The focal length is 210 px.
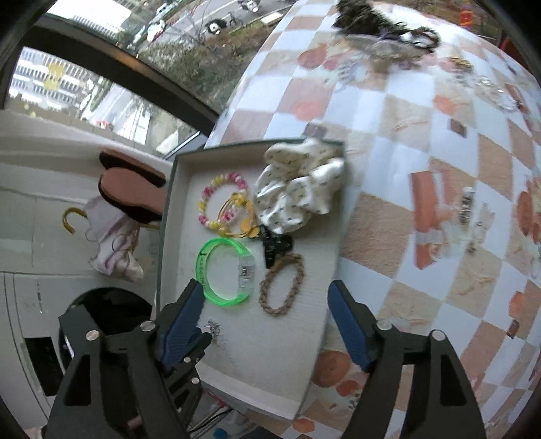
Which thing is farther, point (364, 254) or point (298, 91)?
point (298, 91)

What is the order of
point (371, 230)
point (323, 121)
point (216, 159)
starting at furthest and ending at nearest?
point (216, 159) > point (323, 121) > point (371, 230)

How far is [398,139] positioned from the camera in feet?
0.56

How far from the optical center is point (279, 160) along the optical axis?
0.600 feet

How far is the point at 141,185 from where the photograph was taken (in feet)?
1.52

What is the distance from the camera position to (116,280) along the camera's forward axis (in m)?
0.59

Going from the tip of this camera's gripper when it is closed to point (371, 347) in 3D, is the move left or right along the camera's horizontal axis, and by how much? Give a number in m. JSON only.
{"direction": "right", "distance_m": 0.039}

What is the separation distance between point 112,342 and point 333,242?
18.6 centimetres

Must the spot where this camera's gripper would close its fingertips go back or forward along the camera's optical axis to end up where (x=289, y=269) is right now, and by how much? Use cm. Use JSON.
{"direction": "forward", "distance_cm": 7.6}

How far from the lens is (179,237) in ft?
0.89

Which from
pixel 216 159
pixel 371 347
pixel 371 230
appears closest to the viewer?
pixel 371 347

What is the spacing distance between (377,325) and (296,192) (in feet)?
0.40

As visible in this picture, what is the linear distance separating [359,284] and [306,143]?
0.450 feet

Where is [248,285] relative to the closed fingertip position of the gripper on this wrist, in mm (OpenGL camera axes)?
(-19, -22, -86)

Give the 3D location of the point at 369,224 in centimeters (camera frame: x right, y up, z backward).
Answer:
(9.8, 0.6, -18.0)

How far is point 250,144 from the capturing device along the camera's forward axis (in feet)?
0.66

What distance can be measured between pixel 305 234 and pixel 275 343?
123 millimetres

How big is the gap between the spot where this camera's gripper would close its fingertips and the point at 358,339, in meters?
0.07

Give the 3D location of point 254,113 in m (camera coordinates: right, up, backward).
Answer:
(-0.015, 0.155, -0.244)

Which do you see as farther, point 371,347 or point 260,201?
point 260,201

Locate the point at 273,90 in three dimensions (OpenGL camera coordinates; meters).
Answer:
(0.011, 0.189, -0.236)

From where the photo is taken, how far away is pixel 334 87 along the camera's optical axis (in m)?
0.20

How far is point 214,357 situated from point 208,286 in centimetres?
10.1

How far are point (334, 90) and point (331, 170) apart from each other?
13.9 cm

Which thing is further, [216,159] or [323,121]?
[216,159]

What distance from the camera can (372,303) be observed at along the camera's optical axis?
6.72 inches

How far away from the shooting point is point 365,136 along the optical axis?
18.6 cm
